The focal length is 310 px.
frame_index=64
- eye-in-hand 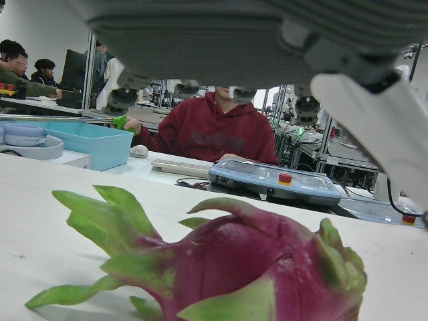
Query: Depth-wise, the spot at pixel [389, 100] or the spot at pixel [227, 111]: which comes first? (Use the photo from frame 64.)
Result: spot at pixel [389, 100]
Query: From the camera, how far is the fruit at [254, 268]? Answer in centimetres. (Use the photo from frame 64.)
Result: 16.6
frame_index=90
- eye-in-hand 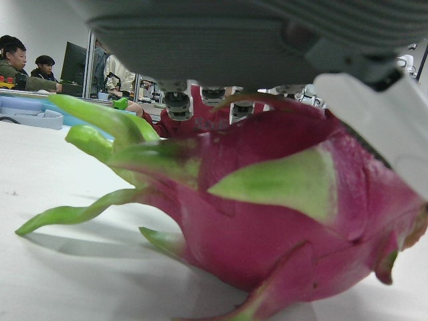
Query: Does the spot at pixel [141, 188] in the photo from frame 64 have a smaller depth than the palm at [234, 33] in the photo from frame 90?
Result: No
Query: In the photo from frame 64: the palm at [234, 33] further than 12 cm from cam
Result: No
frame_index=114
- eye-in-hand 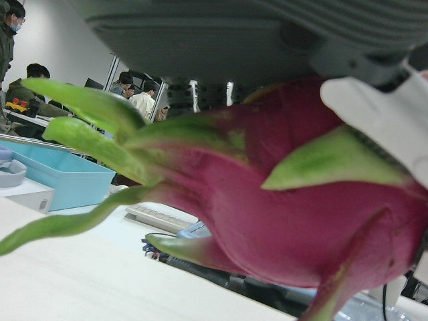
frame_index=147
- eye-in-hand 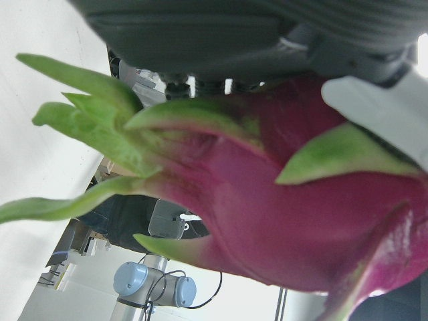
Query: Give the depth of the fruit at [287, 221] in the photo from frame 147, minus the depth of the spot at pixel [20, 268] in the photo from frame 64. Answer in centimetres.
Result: -17.7
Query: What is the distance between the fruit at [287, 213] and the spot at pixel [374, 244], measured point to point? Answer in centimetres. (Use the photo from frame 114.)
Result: 2.6
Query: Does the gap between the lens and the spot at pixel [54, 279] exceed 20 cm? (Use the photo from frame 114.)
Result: Yes
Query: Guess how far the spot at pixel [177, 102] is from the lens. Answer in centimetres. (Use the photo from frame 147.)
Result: 10.3
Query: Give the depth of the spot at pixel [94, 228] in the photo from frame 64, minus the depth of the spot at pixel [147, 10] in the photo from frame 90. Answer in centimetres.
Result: 16.2
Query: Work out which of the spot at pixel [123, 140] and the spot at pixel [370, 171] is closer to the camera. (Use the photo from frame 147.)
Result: spot at pixel [370, 171]
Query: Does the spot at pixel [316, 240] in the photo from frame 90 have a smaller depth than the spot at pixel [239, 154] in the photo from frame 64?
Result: Yes
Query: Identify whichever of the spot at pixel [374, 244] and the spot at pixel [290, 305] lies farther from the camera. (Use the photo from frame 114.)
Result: spot at pixel [290, 305]
